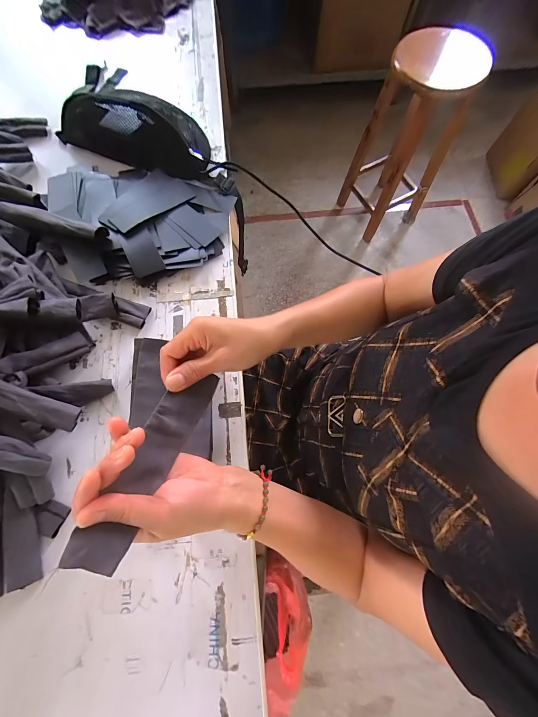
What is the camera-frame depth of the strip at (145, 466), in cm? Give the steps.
Opposite edges: (210, 375), (87, 570)
True size across the line of sight ≈ 20.9 cm
Size in pixels = √((210 - 87)² + (570 - 375)²) = 231 px
Focal length ≈ 280 px
Distance from the camera = focal length × true size / size in pixels = 280 × 20.9 / 231 = 25.3 cm
